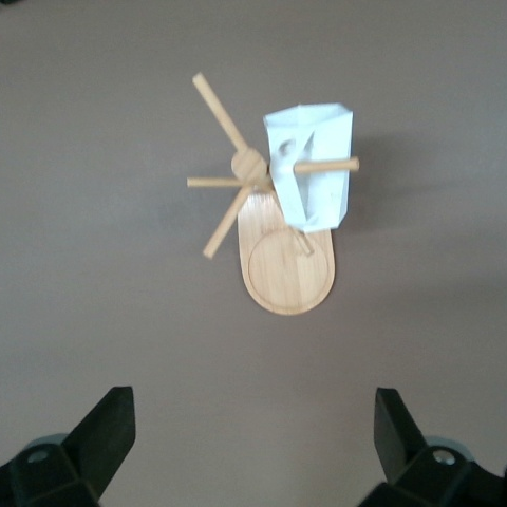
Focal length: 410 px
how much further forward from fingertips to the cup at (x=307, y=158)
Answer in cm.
18.7cm
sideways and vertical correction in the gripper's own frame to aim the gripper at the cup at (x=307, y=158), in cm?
3.3cm to the right; 12.8cm up
